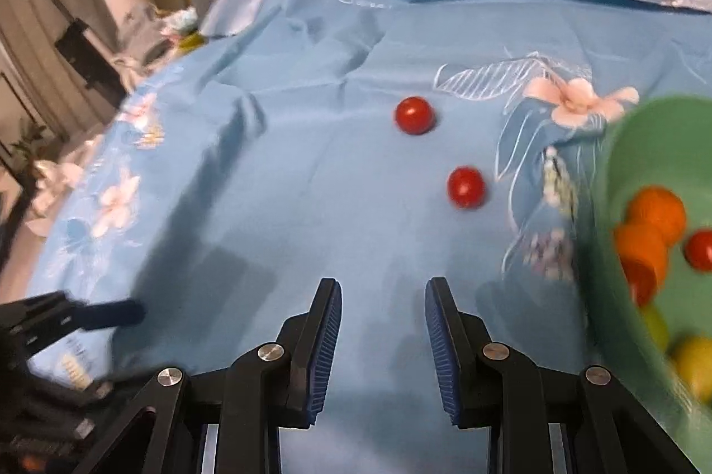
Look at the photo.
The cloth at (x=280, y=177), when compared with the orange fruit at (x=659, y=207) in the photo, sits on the left.
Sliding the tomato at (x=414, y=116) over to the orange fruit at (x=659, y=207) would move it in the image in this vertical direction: down.
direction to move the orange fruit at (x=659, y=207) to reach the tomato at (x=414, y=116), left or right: left
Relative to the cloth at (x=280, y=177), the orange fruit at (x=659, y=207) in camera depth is closer.
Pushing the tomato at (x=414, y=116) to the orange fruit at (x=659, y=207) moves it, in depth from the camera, closer
